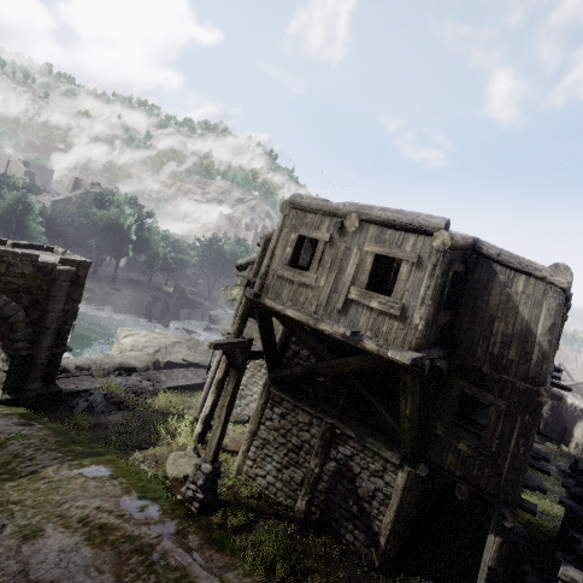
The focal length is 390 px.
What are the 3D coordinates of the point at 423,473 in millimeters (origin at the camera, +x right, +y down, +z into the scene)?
(3323, 4520, 9870)

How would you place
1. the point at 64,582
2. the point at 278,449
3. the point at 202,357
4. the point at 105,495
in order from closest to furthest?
the point at 64,582 < the point at 105,495 < the point at 278,449 < the point at 202,357

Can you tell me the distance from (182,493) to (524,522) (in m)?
15.9

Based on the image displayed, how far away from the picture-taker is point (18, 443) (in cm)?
1204

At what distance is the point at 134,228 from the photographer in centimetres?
5159

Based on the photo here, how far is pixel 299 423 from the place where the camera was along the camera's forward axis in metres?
12.1

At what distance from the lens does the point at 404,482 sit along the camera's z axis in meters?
10.1

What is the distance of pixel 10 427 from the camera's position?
13.0m

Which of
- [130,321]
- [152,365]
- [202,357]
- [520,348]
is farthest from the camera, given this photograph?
[130,321]

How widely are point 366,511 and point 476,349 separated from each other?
5141 mm

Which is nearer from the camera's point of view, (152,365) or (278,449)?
(278,449)

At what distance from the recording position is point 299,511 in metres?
11.6

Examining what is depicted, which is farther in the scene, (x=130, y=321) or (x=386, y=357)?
(x=130, y=321)

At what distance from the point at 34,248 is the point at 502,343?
1766 centimetres

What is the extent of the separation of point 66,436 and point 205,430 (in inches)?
172

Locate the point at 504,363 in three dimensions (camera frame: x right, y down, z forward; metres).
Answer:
(5.16, 1.71, 9.26)

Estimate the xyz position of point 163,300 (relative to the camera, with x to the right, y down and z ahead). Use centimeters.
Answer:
(-1958, 120, 6052)

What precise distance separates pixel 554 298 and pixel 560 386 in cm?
349

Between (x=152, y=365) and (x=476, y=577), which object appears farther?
(x=152, y=365)

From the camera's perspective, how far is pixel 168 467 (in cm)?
1243

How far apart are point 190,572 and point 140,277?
216 feet

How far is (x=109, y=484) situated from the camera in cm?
1078

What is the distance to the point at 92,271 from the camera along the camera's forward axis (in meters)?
58.5
